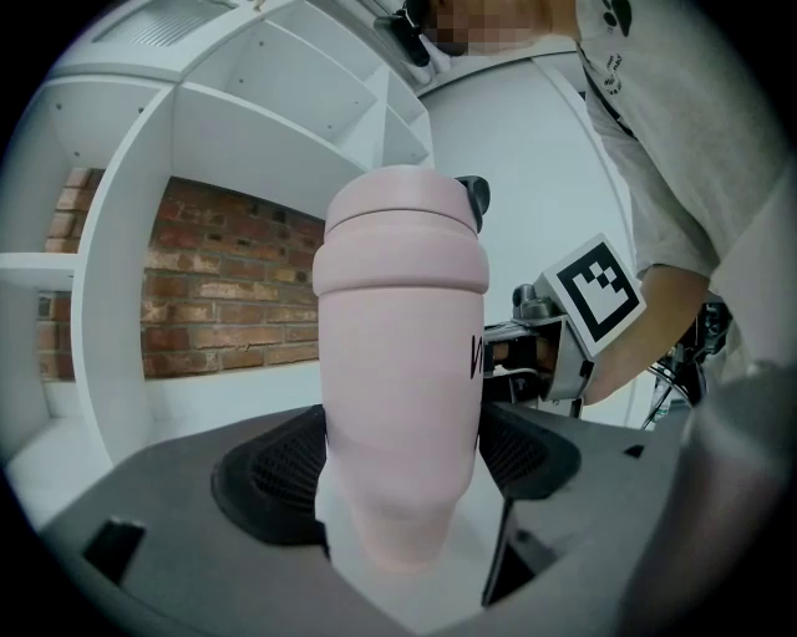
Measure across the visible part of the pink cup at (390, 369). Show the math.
Physical size: about 6.6 cm
Endpoints: (321, 369), (481, 369)
Apparent size = 481 - 321 = 160 px
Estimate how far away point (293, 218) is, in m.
0.486
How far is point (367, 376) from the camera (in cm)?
6.2
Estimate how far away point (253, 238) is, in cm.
40.0
